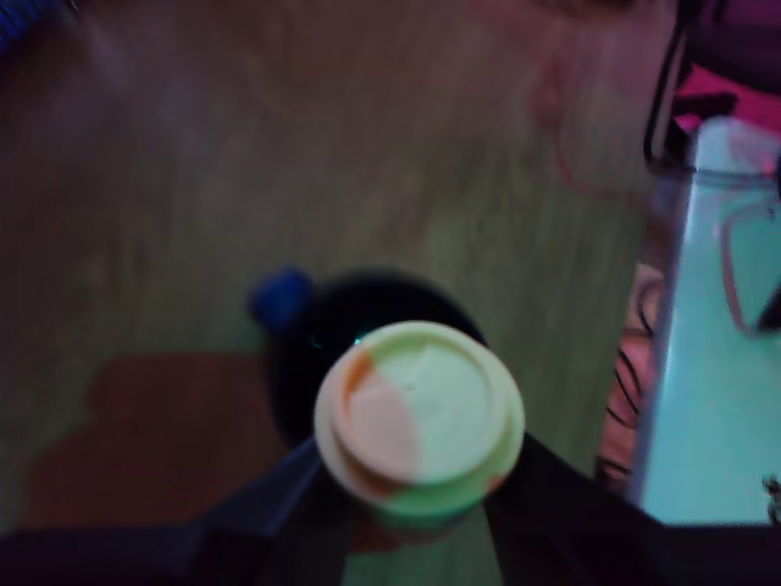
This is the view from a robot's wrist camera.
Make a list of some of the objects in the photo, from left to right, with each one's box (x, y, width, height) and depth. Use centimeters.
blue plastic object: [249, 267, 65, 69]; 27.2 cm
black round container: [271, 272, 215, 175]; 21.2 cm
white table: [630, 118, 151, 407]; 29.9 cm
black cable: [636, 278, 28, 59]; 33.9 cm

